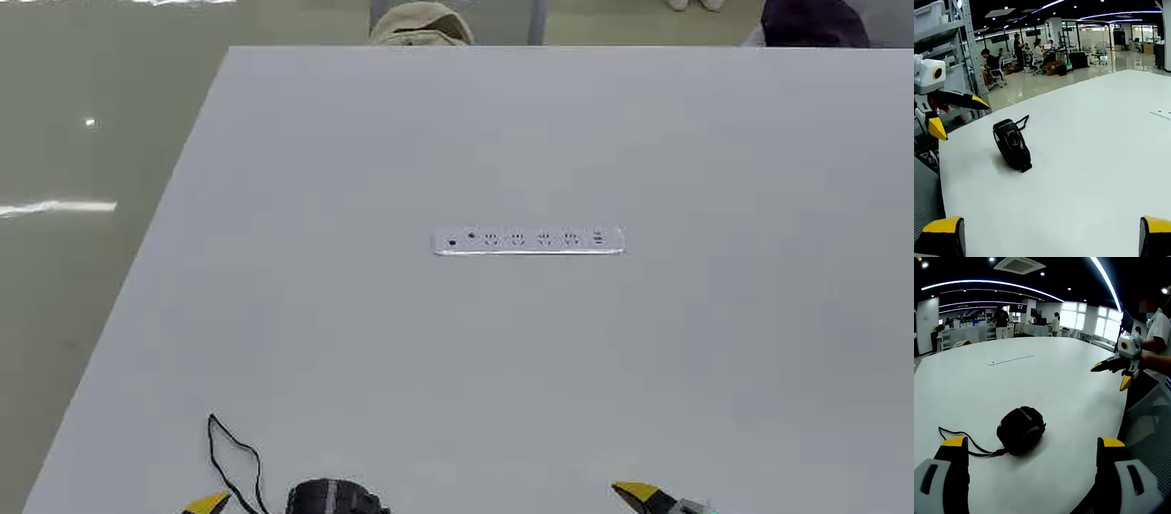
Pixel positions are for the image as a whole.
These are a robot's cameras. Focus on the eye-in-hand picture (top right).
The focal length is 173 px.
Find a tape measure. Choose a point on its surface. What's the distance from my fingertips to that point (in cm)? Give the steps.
Where the fingertips would meet: at (1058, 217), depth: about 12.5 cm
Tape measure: at (1012, 143), depth: about 31.2 cm
Ahead = object depth - fingertip depth = 31.2 - 12.5 = 18.7 cm
Right of the fingertips: about -8.0 cm
Down from the fingertips: about -5.3 cm
Distance = sqrt(ahead^2 + right^2 + down^2) = sqrt(18.7^2 + (-8.0)^2 + (-5.3)^2) = 21.0 cm
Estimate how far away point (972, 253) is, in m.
0.184
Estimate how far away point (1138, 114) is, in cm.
46.6
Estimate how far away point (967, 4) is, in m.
0.700
